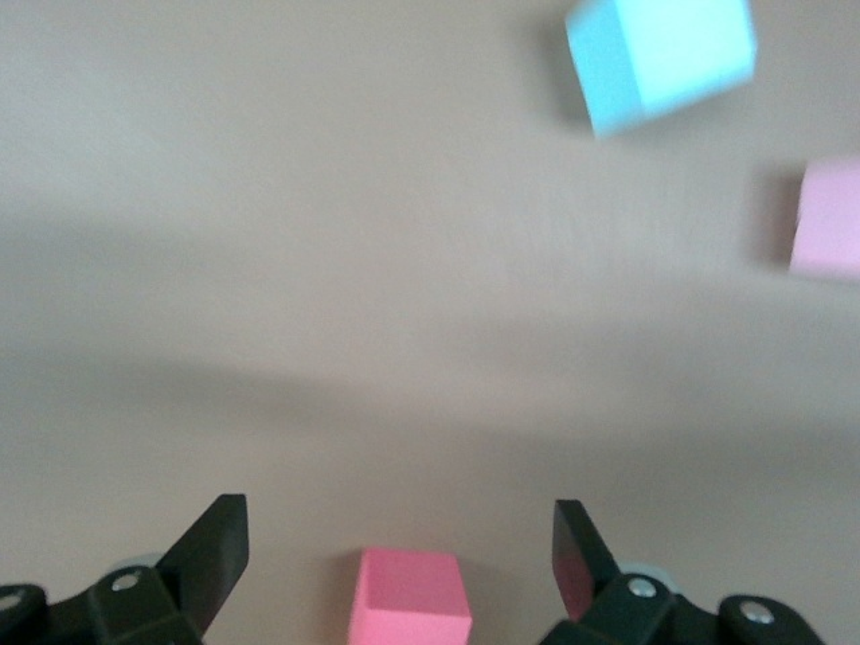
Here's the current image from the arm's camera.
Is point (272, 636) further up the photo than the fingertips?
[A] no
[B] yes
A
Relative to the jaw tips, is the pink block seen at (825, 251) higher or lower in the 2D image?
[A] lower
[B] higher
B
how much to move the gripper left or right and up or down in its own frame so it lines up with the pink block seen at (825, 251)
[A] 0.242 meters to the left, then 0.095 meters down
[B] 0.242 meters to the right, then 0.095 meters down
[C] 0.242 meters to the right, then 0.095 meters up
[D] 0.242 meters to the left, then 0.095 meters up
C
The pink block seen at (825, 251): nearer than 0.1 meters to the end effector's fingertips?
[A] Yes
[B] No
B
